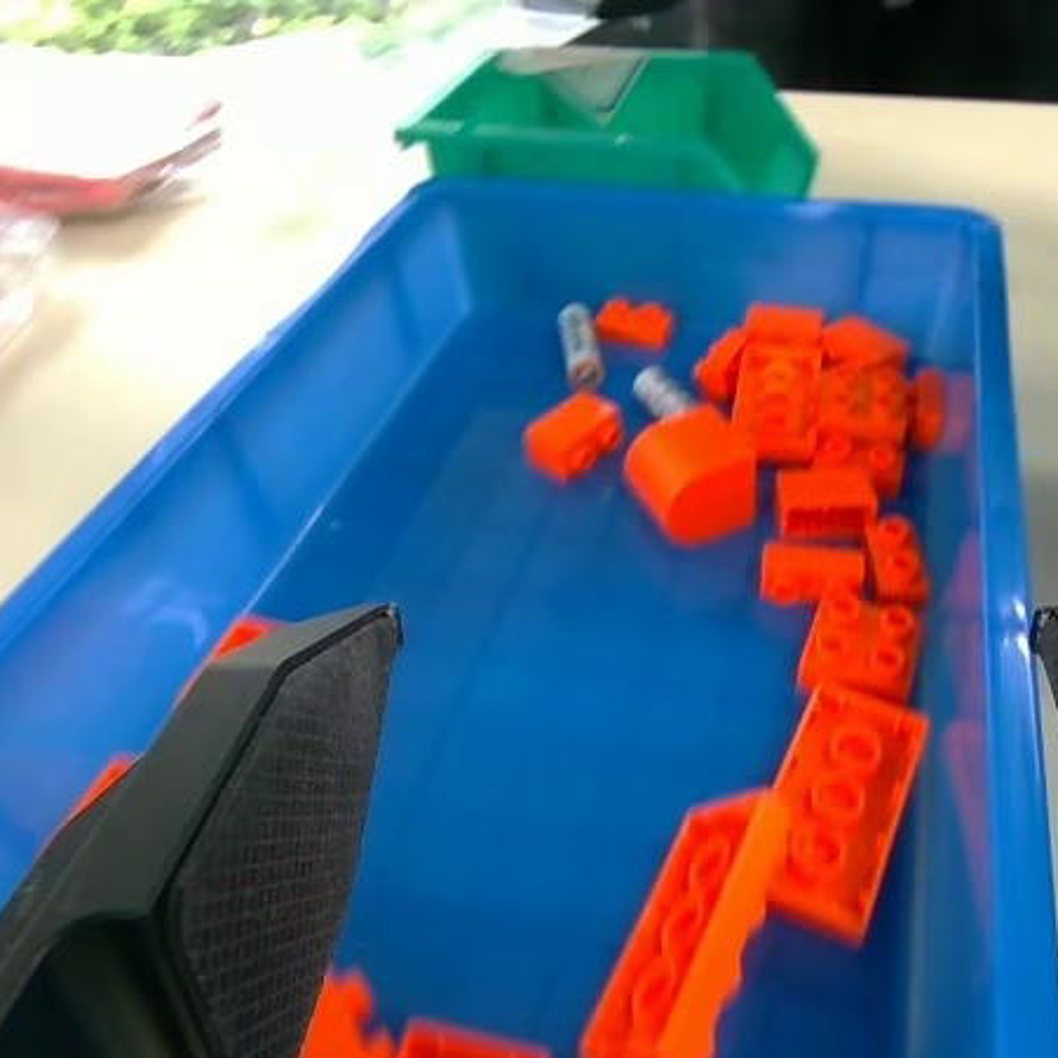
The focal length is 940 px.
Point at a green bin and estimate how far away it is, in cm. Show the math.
Pixel: (658, 118)
Edge pixels: (434, 103), (799, 127)
Size in the image = sqrt((799 - 434)**2 + (127 - 103)**2) = 366 px
True size ~ 17.2 cm
Distance from the camera = focal length * true size / size in the image = 940 * 17.2 / 366 = 44.2 cm
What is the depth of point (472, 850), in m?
0.222
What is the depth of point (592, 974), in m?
0.198
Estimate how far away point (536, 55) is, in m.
0.451
